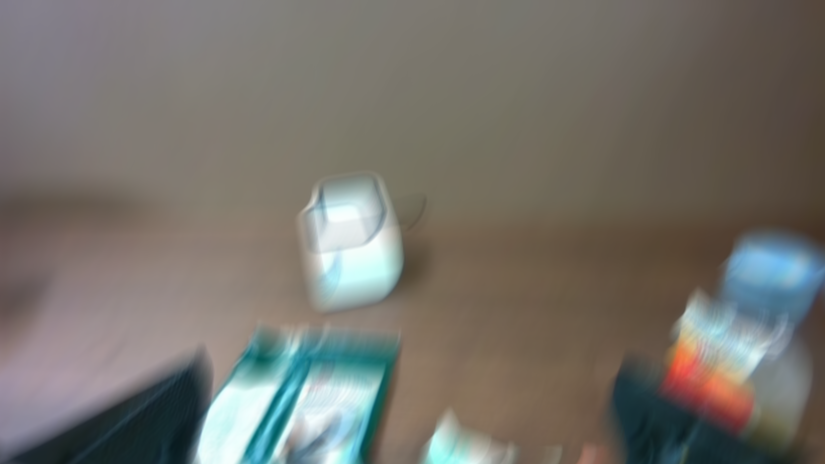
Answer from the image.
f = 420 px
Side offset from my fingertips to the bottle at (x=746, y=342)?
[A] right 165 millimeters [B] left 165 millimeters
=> [A]
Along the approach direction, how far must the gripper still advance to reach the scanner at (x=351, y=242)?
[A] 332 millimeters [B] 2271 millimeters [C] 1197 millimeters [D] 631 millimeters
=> [A]
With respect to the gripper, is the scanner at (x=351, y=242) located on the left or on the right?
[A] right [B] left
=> [B]
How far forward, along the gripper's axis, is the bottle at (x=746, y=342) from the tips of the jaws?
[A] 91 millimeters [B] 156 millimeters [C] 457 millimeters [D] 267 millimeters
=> [A]
